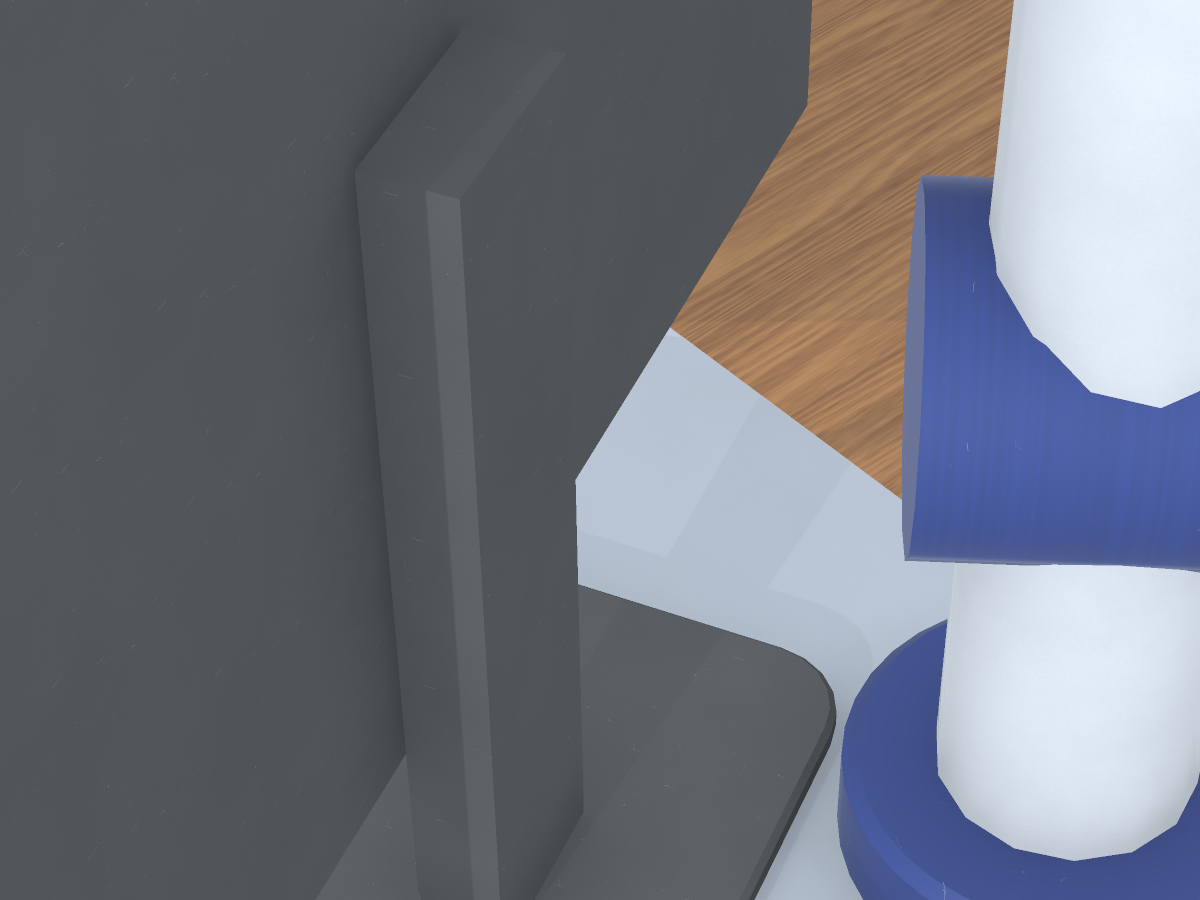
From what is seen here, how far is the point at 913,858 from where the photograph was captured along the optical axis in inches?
32.26

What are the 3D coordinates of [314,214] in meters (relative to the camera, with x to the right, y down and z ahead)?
(-0.060, -0.050, 0.637)

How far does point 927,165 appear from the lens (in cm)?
250.2

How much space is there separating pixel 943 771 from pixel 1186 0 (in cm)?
29.1

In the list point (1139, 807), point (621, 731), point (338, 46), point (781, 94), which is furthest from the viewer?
point (781, 94)

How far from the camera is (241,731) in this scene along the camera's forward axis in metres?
0.678

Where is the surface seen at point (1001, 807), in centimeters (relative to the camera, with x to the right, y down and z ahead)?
(10.9, 9.7, 81.5)

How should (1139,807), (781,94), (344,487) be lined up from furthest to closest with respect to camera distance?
1. (781,94)
2. (1139,807)
3. (344,487)

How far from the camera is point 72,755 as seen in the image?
1.967ft

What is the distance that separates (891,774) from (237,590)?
0.253 m

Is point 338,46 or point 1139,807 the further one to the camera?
point 1139,807

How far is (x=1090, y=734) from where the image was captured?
781 millimetres

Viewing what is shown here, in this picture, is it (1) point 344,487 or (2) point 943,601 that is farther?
(2) point 943,601

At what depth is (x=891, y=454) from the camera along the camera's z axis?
226.0 centimetres

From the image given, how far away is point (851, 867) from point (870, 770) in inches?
1.18

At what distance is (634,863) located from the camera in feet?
2.791

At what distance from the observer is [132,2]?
1.760 feet

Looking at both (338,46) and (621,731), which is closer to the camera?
(338,46)

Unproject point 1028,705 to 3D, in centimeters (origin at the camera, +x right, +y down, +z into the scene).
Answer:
(11.1, 6.6, 78.1)

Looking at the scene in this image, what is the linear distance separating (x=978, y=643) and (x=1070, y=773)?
44 millimetres

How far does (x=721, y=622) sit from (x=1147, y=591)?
20.9 cm

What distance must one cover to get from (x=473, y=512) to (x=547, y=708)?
0.365 feet

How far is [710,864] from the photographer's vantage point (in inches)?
33.47
